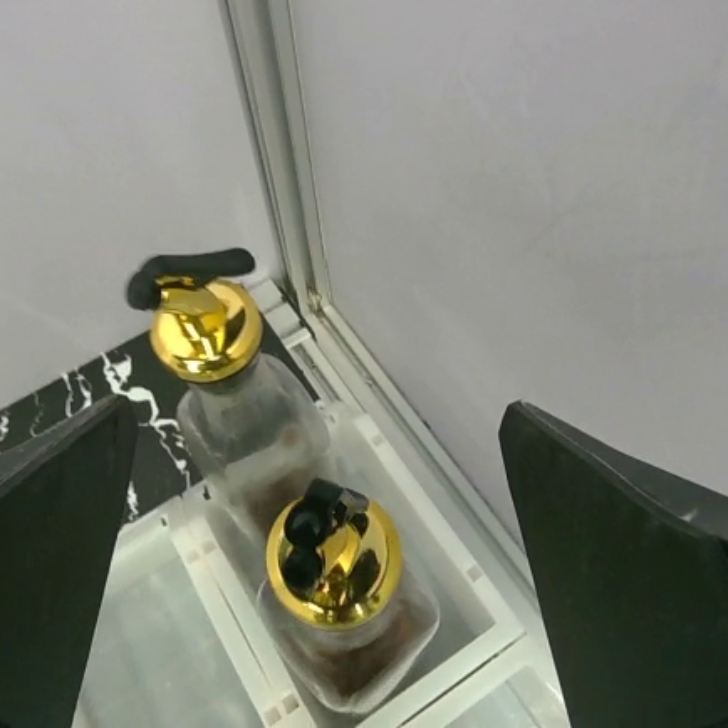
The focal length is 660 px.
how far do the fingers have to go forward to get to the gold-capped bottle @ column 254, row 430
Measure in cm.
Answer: That'd be 5.0 cm.
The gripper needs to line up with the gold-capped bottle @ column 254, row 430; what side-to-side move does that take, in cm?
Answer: About 2.2 cm to the left, I think.
